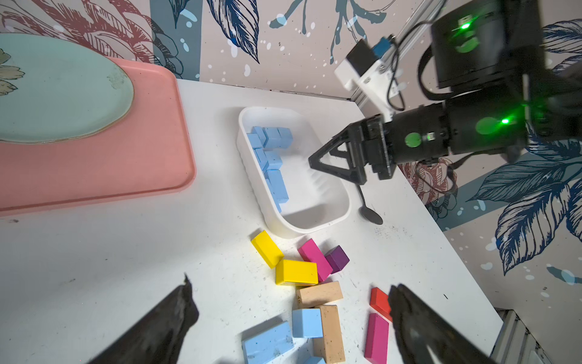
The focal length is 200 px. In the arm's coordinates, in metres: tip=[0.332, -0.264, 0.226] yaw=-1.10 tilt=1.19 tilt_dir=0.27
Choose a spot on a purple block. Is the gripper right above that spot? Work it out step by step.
Purple block: pixel (336, 257)
Going straight down, the gripper lands at: (211, 329)
Gap right in the image: about 0.174 m
Gap up in the image: about 0.095 m
Image right, in the arm's axes = (cos(yaw), sin(yaw)) = (cos(-1.10), sin(-1.10)) = (0.454, -0.891)
Image up, in the arm's axes = (-sin(yaw), cos(yaw)) = (0.891, 0.454)
Move = gap right * image right + gap up * image up = 0.174 * (0.454, -0.891) + 0.095 * (0.891, 0.454) = (0.164, -0.112) m
Goal = tip + move = (0.332, -0.264) + (0.164, -0.112) = (0.496, -0.376) m
Distance to move = sqrt(0.164^2 + (-0.112)^2) = 0.199 m
Lined up (within 0.02 m)? 0.199 >= 0.02, so no
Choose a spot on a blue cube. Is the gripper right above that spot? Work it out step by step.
Blue cube: pixel (308, 328)
Going straight down, the gripper lands at: (211, 329)
Gap right in the image: about 0.115 m
Gap up in the image: about 0.003 m
Image right, in the arm's axes = (cos(yaw), sin(yaw)) = (cos(-1.10), sin(-1.10)) = (0.454, -0.891)
Image up, in the arm's axes = (-sin(yaw), cos(yaw)) = (0.891, 0.454)
Move = gap right * image right + gap up * image up = 0.115 * (0.454, -0.891) + 0.003 * (0.891, 0.454) = (0.055, -0.101) m
Goal = tip + move = (0.332, -0.264) + (0.055, -0.101) = (0.387, -0.365) m
Distance to move = sqrt(0.055^2 + (-0.101)^2) = 0.115 m
Lined up (within 0.02 m)? 0.115 >= 0.02, so no
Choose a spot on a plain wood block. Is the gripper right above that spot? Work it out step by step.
Plain wood block: pixel (318, 294)
Going straight down, the gripper lands at: (211, 329)
Gap right in the image: about 0.143 m
Gap up in the image: about 0.043 m
Image right, in the arm's axes = (cos(yaw), sin(yaw)) = (cos(-1.10), sin(-1.10)) = (0.454, -0.891)
Image up, in the arm's axes = (-sin(yaw), cos(yaw)) = (0.891, 0.454)
Move = gap right * image right + gap up * image up = 0.143 * (0.454, -0.891) + 0.043 * (0.891, 0.454) = (0.103, -0.108) m
Goal = tip + move = (0.332, -0.264) + (0.103, -0.108) = (0.435, -0.372) m
Distance to move = sqrt(0.103^2 + (-0.108)^2) = 0.149 m
Lined up (within 0.02 m)? 0.149 >= 0.02, so no
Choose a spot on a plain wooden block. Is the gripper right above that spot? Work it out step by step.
Plain wooden block: pixel (328, 345)
Going straight down, the gripper lands at: (211, 329)
Gap right in the image: about 0.144 m
Gap up in the image: about -0.014 m
Image right, in the arm's axes = (cos(yaw), sin(yaw)) = (cos(-1.10), sin(-1.10)) = (0.454, -0.891)
Image up, in the arm's axes = (-sin(yaw), cos(yaw)) = (0.891, 0.454)
Move = gap right * image right + gap up * image up = 0.144 * (0.454, -0.891) + (-0.014) * (0.891, 0.454) = (0.053, -0.135) m
Goal = tip + move = (0.332, -0.264) + (0.053, -0.135) = (0.385, -0.399) m
Distance to move = sqrt(0.053^2 + (-0.135)^2) = 0.145 m
Lined up (within 0.02 m)? 0.145 >= 0.02, so no
